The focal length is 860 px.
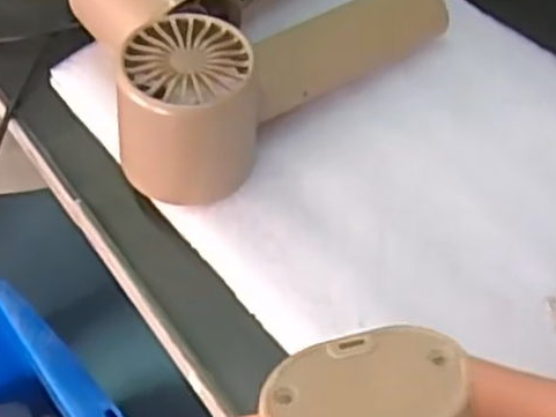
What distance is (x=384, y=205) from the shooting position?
356 millimetres

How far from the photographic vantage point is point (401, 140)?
14.69 inches

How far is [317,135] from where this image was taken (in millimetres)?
374

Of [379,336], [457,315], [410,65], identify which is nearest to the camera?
[379,336]

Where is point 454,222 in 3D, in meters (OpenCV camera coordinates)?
(0.071, 0.005, 0.349)

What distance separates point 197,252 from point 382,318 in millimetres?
80

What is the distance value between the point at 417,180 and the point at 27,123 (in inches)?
7.02

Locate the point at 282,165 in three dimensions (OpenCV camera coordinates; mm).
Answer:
(2, -18, 364)

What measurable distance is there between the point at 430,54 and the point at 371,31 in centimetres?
3.0

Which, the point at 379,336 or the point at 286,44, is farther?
the point at 286,44

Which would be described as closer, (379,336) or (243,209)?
(379,336)

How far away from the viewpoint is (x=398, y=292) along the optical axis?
33.1 centimetres

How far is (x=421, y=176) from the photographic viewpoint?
36.2 cm

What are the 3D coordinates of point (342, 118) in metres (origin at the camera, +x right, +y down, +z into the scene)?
(0.029, -0.040, 0.380)

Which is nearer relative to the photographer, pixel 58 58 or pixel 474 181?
pixel 474 181

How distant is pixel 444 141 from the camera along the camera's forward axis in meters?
0.371

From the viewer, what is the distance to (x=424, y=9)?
38.8cm

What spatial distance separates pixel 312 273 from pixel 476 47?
139 millimetres

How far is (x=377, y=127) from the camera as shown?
1.237 ft

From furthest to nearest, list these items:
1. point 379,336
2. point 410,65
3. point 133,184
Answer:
point 410,65, point 133,184, point 379,336

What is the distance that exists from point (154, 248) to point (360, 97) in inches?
4.52

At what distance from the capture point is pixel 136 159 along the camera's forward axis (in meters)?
0.350

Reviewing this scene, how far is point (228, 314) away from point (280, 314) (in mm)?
22
